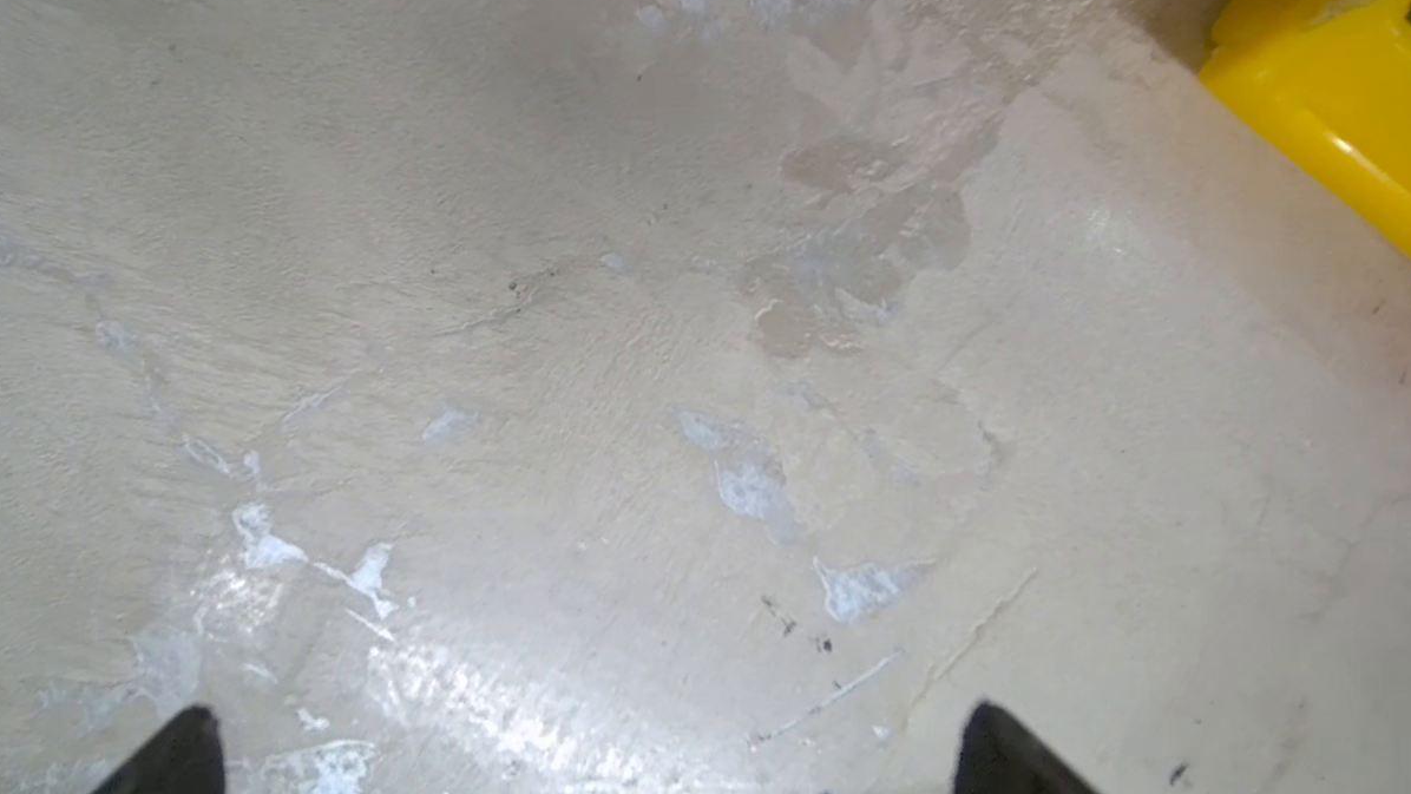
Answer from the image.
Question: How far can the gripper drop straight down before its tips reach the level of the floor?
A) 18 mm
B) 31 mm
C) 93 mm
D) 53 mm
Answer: C) 93 mm

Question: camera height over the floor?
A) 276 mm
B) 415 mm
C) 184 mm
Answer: C) 184 mm

